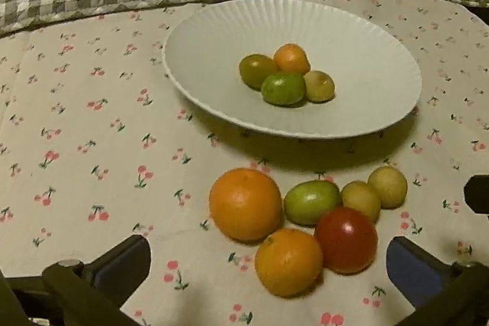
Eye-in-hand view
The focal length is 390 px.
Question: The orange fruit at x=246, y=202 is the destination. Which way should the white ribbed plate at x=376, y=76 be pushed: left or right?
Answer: left

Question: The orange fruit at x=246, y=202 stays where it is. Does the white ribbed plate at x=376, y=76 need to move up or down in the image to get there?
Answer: down

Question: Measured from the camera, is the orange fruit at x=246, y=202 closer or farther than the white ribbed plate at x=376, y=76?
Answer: closer

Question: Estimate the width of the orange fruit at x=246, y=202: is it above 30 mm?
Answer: yep

